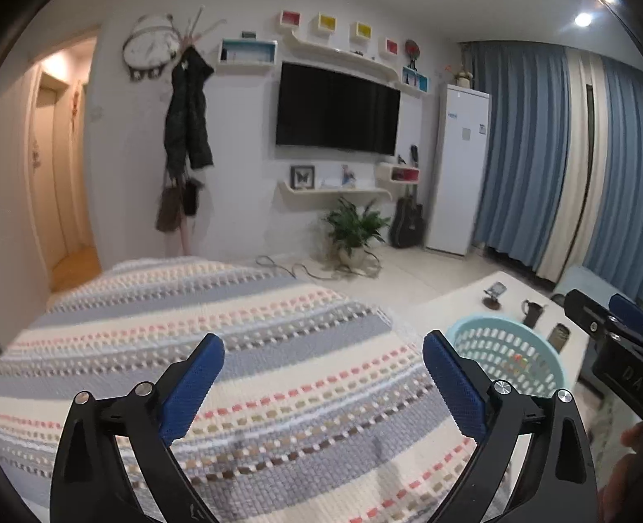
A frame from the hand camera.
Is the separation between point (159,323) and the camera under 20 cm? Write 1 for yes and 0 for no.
0
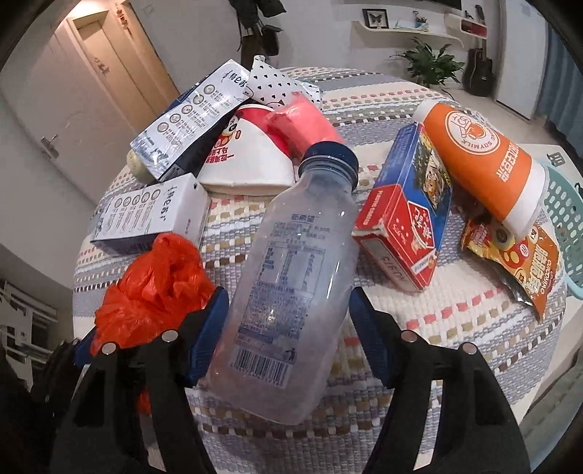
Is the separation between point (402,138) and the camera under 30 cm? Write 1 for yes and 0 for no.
1
